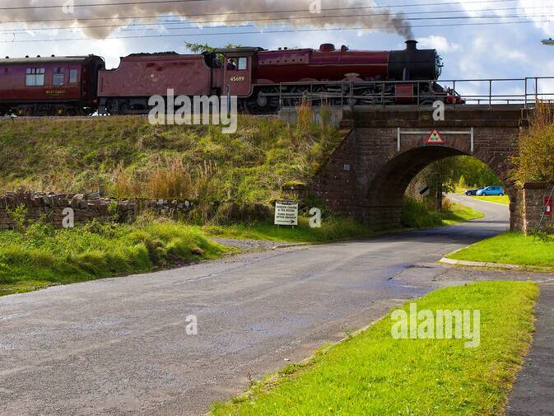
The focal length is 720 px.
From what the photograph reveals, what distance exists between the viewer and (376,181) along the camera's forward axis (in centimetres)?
3604

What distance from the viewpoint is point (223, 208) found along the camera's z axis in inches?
1161

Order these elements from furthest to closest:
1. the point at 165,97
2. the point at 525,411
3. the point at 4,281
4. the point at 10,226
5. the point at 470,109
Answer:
the point at 165,97 > the point at 470,109 > the point at 10,226 > the point at 4,281 > the point at 525,411

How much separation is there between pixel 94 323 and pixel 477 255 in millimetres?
14435

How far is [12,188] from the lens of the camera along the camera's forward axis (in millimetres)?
33162

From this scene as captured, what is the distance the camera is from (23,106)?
41.0 m

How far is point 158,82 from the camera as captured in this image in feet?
127

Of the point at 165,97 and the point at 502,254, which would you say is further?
the point at 165,97

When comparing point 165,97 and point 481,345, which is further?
point 165,97

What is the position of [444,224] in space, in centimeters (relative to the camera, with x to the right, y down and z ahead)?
(1149, 106, 5196)

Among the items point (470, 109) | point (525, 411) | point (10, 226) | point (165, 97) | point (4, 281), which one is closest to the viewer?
point (525, 411)

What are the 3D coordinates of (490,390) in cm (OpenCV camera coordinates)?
(183, 157, 667)

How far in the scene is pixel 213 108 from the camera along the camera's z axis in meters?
39.3

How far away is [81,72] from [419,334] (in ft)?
110

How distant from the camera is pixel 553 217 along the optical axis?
2664cm

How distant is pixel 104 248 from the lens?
1847cm

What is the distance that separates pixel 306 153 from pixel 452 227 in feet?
54.6

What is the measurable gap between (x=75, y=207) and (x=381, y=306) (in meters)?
11.9

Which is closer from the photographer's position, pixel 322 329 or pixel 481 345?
pixel 481 345

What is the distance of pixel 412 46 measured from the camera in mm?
36475

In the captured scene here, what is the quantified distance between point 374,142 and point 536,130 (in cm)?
849

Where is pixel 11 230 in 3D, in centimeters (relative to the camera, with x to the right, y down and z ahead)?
(-709, 62, 1869)

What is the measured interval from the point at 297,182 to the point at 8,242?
54.7 feet
